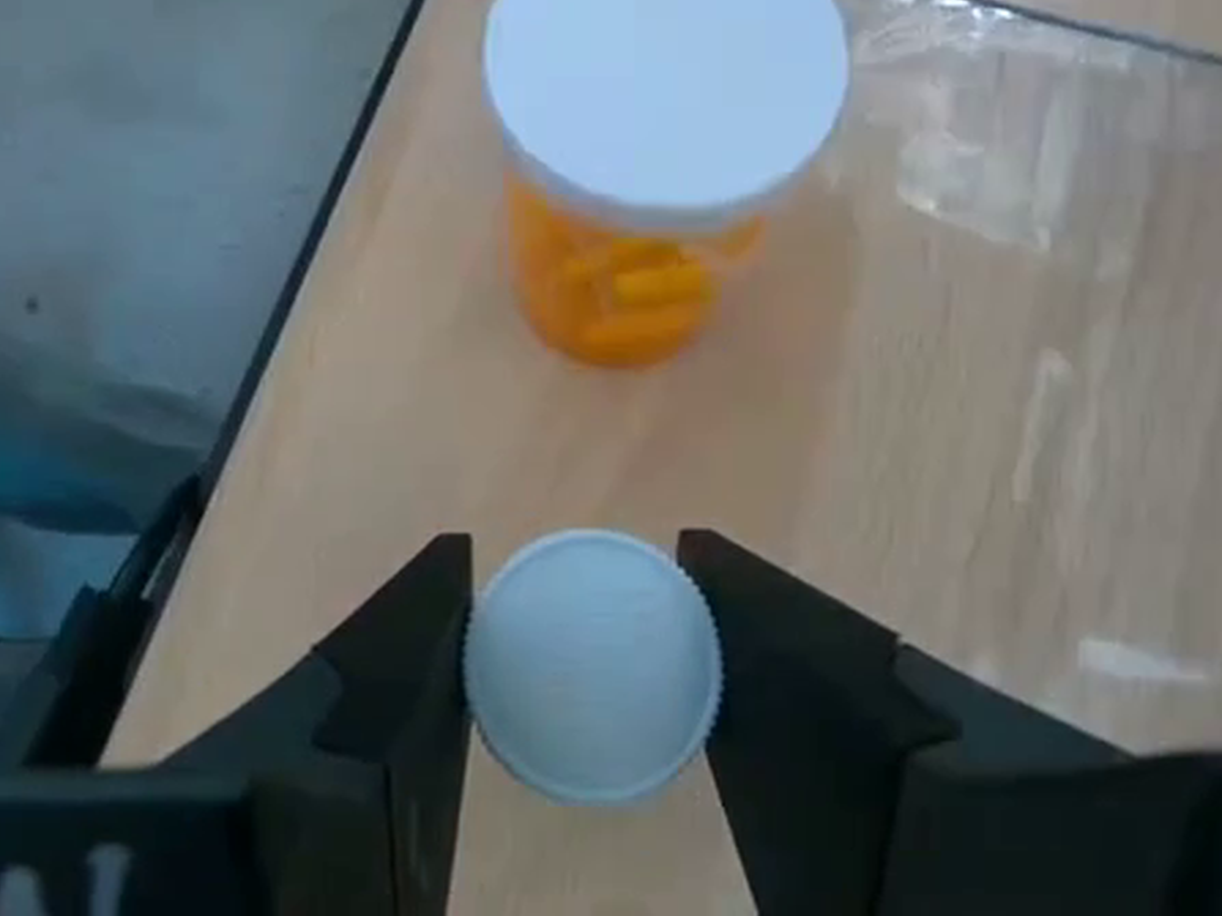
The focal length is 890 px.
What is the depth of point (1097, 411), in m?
0.163
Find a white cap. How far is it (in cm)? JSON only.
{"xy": [662, 31], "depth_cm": 11.0}
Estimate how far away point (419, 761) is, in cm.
6.6
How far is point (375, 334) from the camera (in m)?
0.174
